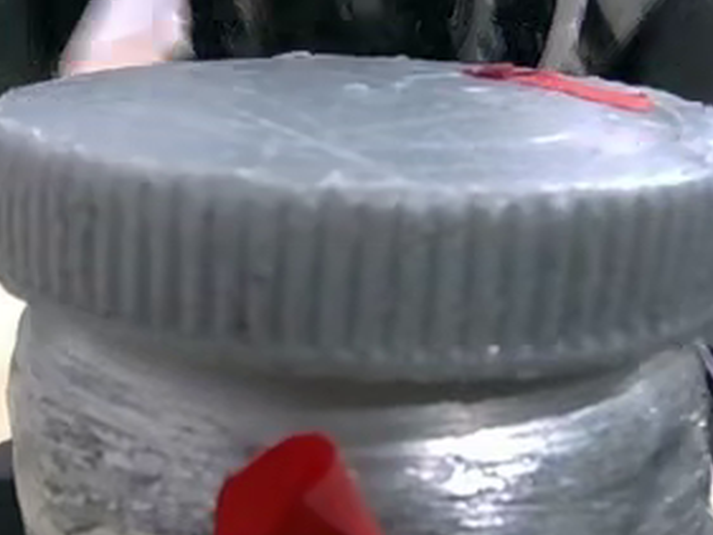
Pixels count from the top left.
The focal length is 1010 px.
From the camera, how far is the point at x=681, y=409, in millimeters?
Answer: 62 mm
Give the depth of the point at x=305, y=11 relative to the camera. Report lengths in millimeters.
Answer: 128 mm
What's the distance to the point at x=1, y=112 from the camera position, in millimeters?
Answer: 61 mm
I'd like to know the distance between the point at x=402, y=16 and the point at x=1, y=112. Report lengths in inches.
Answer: 2.9 in
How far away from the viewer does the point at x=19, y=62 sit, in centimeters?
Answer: 11.2 cm
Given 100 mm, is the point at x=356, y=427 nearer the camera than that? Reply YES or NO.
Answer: YES
